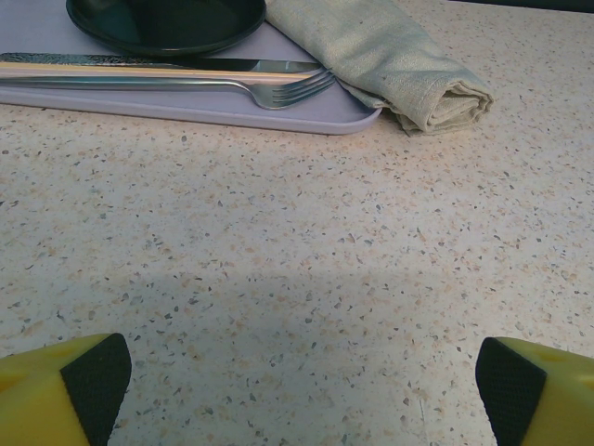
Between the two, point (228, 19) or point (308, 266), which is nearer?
point (308, 266)

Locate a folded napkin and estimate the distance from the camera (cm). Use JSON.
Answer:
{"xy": [399, 65], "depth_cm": 23.7}

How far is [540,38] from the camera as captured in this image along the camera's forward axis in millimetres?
368

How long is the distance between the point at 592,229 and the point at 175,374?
0.246 metres

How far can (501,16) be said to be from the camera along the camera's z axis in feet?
1.283

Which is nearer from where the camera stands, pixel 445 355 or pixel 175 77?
pixel 445 355

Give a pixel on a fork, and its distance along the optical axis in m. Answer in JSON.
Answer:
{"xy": [289, 91], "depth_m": 0.254}

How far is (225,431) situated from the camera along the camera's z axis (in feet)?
0.447

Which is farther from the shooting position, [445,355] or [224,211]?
[224,211]

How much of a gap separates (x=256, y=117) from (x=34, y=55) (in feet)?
0.540

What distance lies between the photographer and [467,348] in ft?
0.542

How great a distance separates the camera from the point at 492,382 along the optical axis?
8.7 cm

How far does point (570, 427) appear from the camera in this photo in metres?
0.064

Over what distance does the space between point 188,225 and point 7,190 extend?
0.099 metres

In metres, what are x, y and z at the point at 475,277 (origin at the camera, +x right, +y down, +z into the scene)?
(0.094, 0.029, 0.189)

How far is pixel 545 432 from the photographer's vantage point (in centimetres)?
7.0

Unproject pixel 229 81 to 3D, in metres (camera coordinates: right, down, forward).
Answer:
(-0.047, -0.099, 0.252)

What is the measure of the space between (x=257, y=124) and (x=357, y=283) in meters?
0.122

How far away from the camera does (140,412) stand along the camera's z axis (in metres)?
0.137

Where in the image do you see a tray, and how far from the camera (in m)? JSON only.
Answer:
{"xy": [278, 116], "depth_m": 0.242}
